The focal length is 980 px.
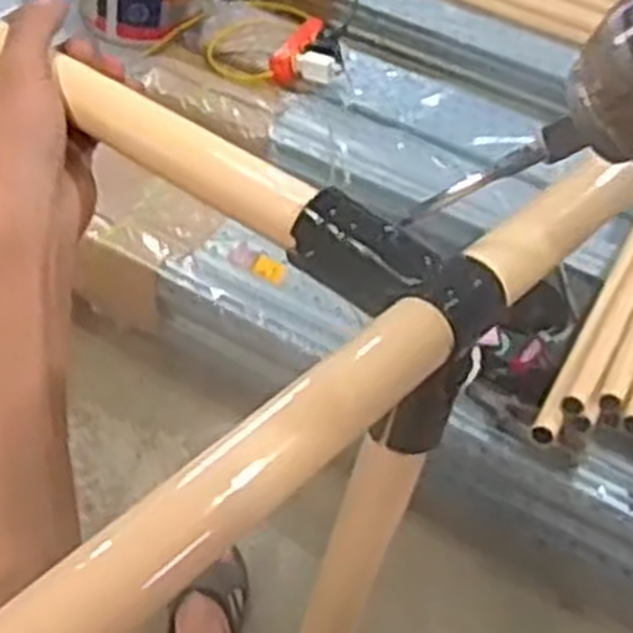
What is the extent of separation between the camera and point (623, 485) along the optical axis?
125.0 centimetres

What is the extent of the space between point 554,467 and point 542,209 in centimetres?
90.8

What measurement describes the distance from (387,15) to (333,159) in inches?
25.11

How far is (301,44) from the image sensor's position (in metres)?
1.81

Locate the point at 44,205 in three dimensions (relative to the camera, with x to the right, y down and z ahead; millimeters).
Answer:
(-118, -49, 415)

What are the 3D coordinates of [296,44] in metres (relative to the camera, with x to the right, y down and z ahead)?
(-0.041, -0.498, 1.822)

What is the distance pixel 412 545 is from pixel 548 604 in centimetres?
20.0

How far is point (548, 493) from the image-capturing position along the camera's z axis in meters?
1.25

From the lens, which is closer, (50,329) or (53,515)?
(53,515)

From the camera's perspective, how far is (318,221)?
39.0 cm

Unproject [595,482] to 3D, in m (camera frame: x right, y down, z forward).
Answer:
(0.328, 0.200, 1.251)

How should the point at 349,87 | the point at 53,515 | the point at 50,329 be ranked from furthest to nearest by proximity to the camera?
the point at 349,87, the point at 50,329, the point at 53,515

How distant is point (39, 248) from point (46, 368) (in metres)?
0.06

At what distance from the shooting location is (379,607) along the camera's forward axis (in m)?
1.19

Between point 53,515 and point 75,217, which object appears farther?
point 75,217

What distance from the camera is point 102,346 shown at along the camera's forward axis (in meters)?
1.44

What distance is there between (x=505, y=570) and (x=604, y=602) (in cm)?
12.8

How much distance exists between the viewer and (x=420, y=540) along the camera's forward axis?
49.82 inches

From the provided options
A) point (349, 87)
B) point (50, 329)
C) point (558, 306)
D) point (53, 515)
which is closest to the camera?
point (53, 515)

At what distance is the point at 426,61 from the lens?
211.5 centimetres

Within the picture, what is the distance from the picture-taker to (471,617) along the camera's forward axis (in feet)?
4.10

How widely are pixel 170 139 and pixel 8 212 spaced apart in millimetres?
78

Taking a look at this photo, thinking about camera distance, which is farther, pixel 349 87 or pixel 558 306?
pixel 349 87
